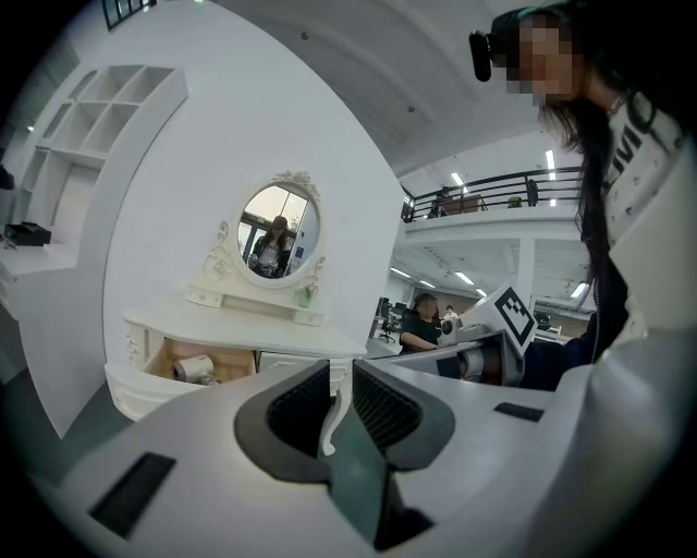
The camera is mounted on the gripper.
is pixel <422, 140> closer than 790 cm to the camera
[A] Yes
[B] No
[A]
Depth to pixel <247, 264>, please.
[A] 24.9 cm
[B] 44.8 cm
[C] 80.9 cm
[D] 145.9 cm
[C]
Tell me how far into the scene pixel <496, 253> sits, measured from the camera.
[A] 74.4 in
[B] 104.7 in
[B]
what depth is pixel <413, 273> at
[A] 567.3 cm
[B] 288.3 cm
[A]
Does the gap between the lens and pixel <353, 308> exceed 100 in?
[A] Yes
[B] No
[B]
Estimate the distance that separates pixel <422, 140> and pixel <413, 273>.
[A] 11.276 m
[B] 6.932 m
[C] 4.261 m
[C]
